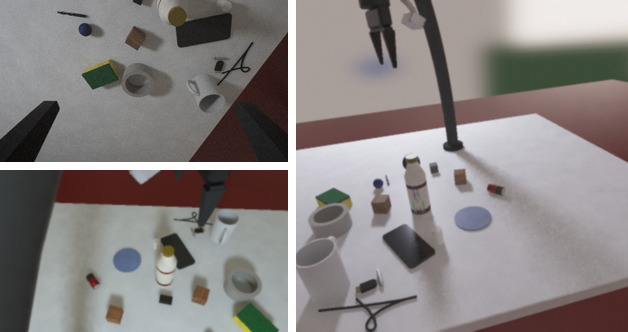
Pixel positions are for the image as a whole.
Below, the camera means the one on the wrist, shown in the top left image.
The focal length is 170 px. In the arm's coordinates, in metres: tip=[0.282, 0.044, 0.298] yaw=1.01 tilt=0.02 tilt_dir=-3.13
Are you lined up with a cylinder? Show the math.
Cylinder: at (224, 5)
Spot straight below the gripper: (148, 1)
Offset right in the image ≈ 0.177 m
Offset up in the image ≈ -0.003 m
Image right, in the arm's axes = (cos(yaw), sin(yaw)) = (cos(1.01), sin(1.01)) = (0.532, 0.847)
Image up, in the arm's axes = (-sin(yaw), cos(yaw)) = (-0.847, 0.532)
Move = offset right × image right + offset up × image up = 0.177 × (0.532, 0.847) + (-0.003) × (-0.847, 0.532) = (0.097, 0.148) m
New position = tip + move = (0.282, 0.044) + (0.097, 0.148) = (0.379, 0.192) m
Distance to move = √(0.097² + 0.148²) = 0.177 m
Lined up (within 0.02 m)? 0.177 ≥ 0.02, so no
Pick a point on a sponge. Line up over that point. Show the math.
Sponge: at (101, 74)
Spot straight below the gripper: (148, 1)
Offset right in the image ≈ -0.141 m
Offset up in the image ≈ -0.200 m
Image right, in the arm's axes = (cos(yaw), sin(yaw)) = (cos(1.01), sin(1.01)) = (0.532, 0.847)
Image up, in the arm's axes = (-sin(yaw), cos(yaw)) = (-0.847, 0.532)
Move = offset right × image right + offset up × image up = -0.141 × (0.532, 0.847) + (-0.200) × (-0.847, 0.532) = (0.094, -0.226) m
New position = tip + move = (0.282, 0.044) + (0.094, -0.226) = (0.376, -0.182) m
Distance to move = √(0.094² + (-0.226)²) = 0.245 m
Lined up to begin with (within 0.02 m)? 0.245 ≥ 0.02, so no
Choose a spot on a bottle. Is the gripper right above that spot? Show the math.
Bottle: at (174, 13)
Spot straight below the gripper: (148, 1)
Offset right in the image ≈ 0.043 m
Offset up in the image ≈ 0.008 m (as if seen from straight overhead; perspective puts the point's pixel below the landing spot)
Image right, in the arm's axes = (cos(yaw), sin(yaw)) = (cos(1.01), sin(1.01)) = (0.532, 0.847)
Image up, in the arm's axes = (-sin(yaw), cos(yaw)) = (-0.847, 0.532)
Move = offset right × image right + offset up × image up = 0.043 × (0.532, 0.847) + 0.008 × (-0.847, 0.532) = (0.016, 0.041) m
New position = tip + move = (0.282, 0.044) + (0.016, 0.041) = (0.298, 0.085) m
Distance to move = √(0.016² + 0.041²) = 0.044 m
Lined up (within 0.02 m)? 0.044 ≥ 0.02, so no
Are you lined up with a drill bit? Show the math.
Drill bit: at (72, 14)
Spot straight below the gripper: (148, 1)
Offset right in the image ≈ -0.201 m
Offset up in the image ≈ -0.032 m
Image right, in the arm's axes = (cos(yaw), sin(yaw)) = (cos(1.01), sin(1.01)) = (0.532, 0.847)
Image up, in the arm's axes = (-sin(yaw), cos(yaw)) = (-0.847, 0.532)
Move = offset right × image right + offset up × image up = -0.201 × (0.532, 0.847) + (-0.032) × (-0.847, 0.532) = (-0.080, -0.187) m
New position = tip + move = (0.282, 0.044) + (-0.080, -0.187) = (0.202, -0.143) m
Distance to move = √((-0.080)² + (-0.187)²) = 0.203 m
Lined up (within 0.02 m)? 0.203 ≥ 0.02, so no
